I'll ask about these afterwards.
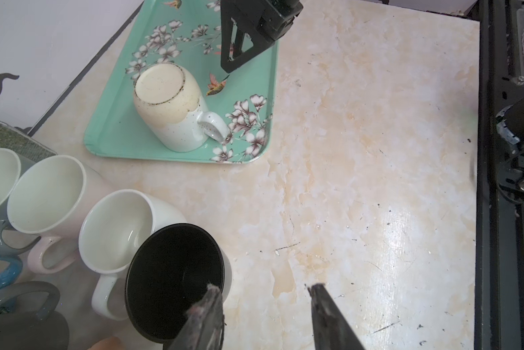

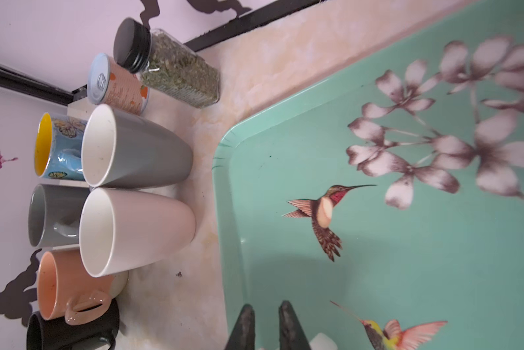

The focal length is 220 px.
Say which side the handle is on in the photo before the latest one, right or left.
left
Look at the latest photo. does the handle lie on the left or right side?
left
